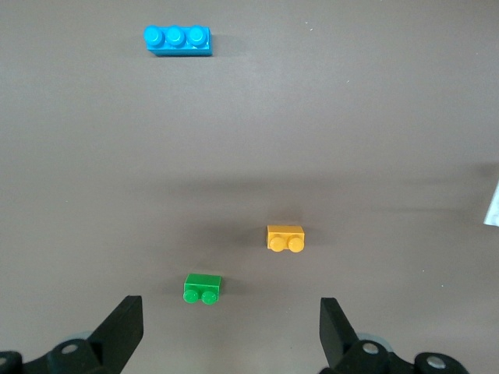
[request] Depth reading at the green brick? Answer in a sentence.
[reply] The green brick has a depth from the camera of 54.1 centimeters.
[request] Let's figure out how wide the green brick is. Answer in a sentence.
[reply] The green brick is roughly 6.6 centimeters across.
